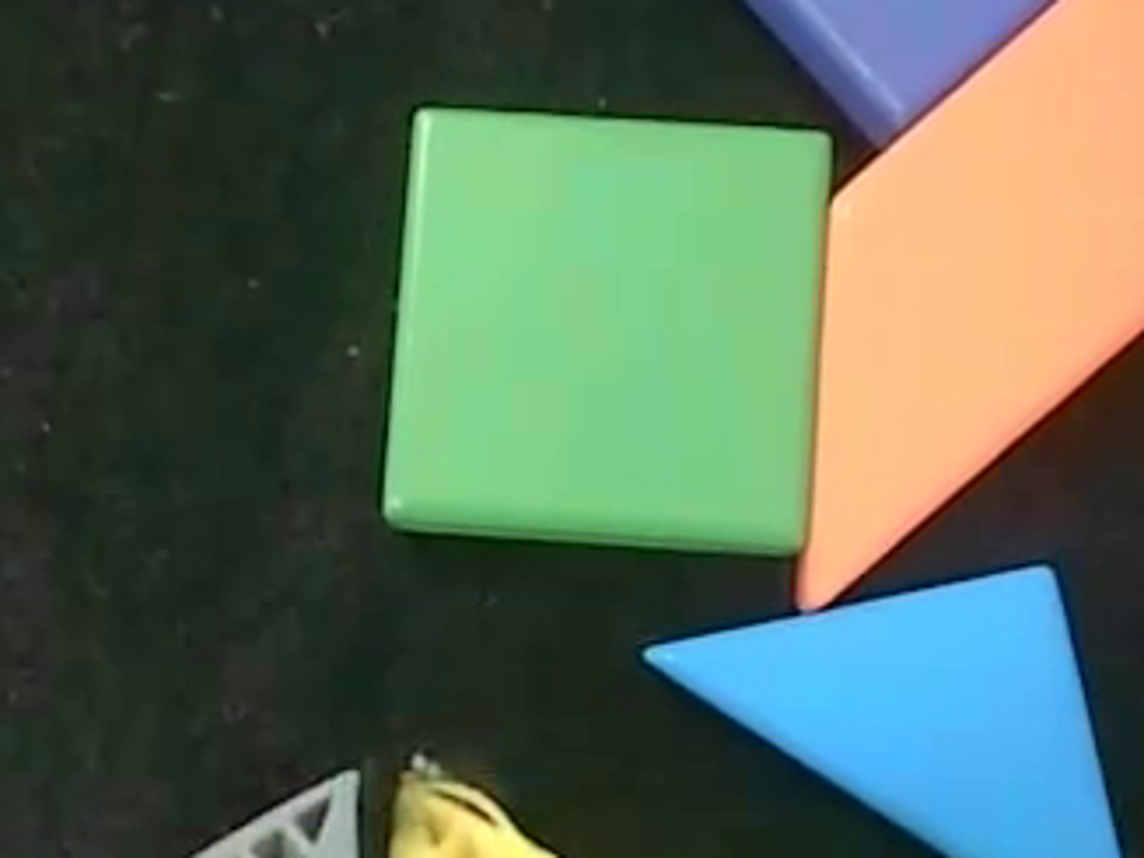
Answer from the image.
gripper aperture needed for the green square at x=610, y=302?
3.4cm

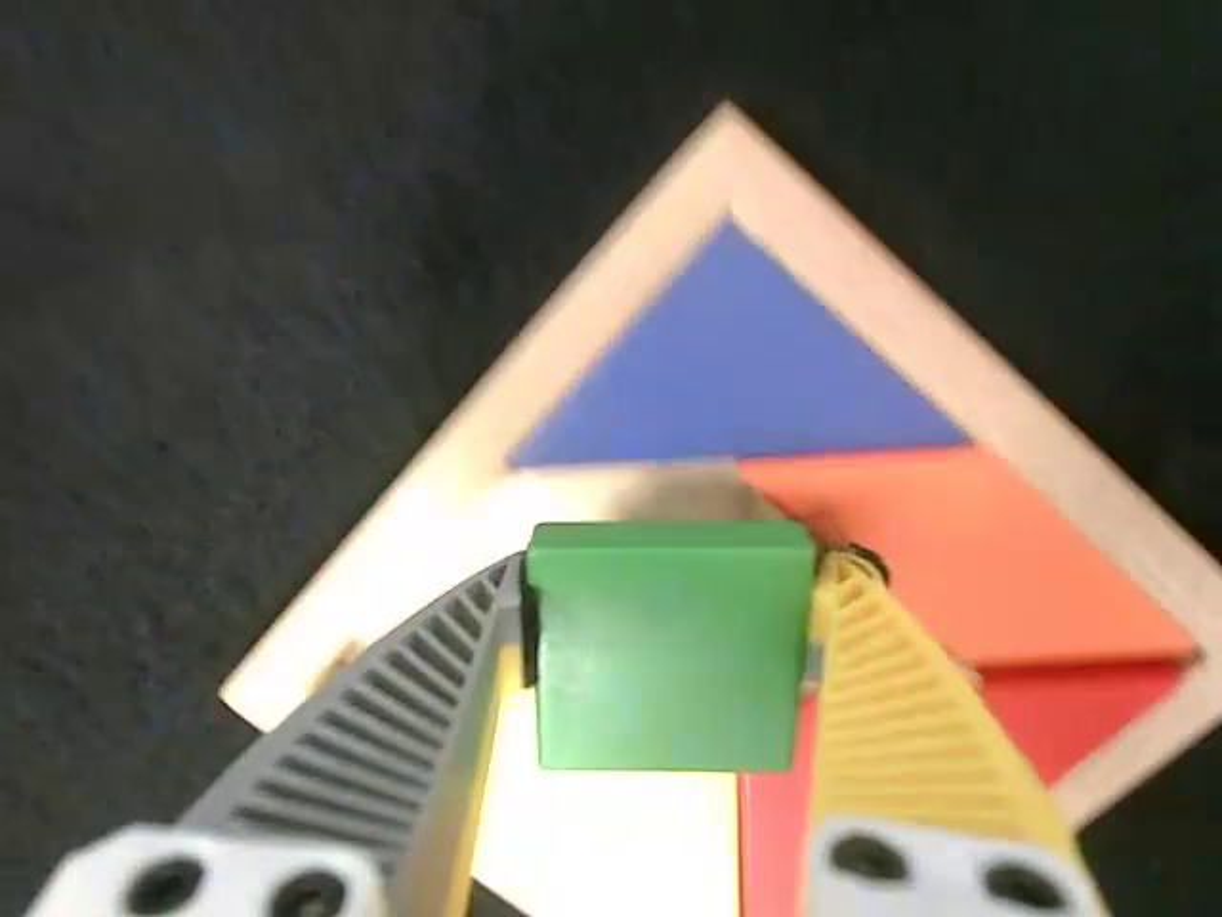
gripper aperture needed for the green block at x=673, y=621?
3.5cm

